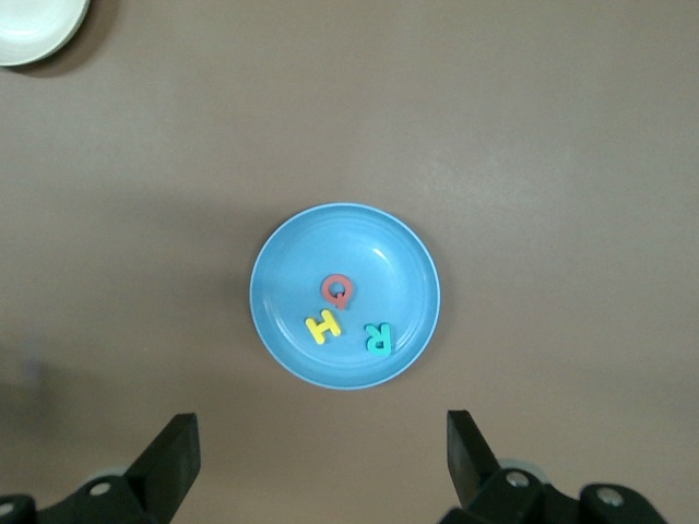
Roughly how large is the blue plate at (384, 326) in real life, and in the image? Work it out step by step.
Real size ≈ 19.7 cm
Edge pixels: (250, 296), (439, 296)
Size in the image = 439 - 250 = 189 px
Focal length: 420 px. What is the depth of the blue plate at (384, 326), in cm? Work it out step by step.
Distance = focal length · real size / size in the image = 420 · 19.7 / 189 = 43.8 cm
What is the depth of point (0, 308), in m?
0.50
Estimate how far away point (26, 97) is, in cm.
46.2
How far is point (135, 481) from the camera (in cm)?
11.2
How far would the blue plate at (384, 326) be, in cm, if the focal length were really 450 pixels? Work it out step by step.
Distance = focal length · real size / size in the image = 450 · 19.7 / 189 = 46.9 cm
